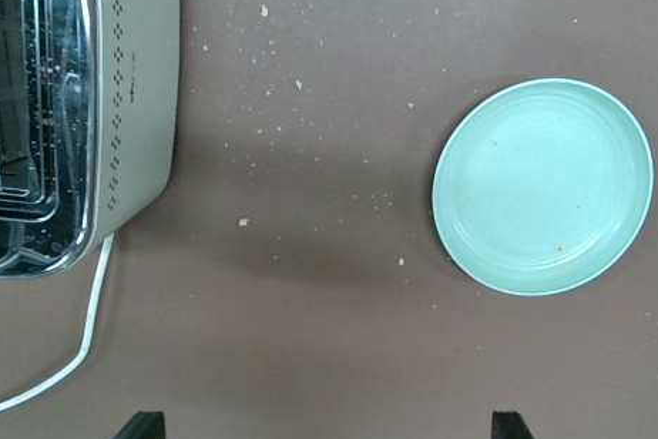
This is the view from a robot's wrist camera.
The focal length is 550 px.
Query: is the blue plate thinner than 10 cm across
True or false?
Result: false
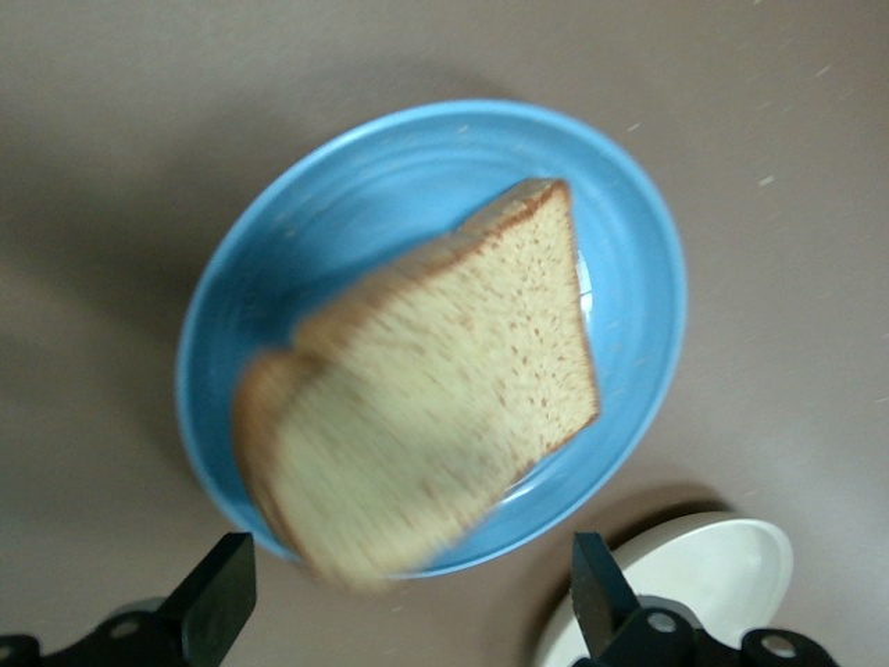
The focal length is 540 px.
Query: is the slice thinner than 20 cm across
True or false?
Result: true
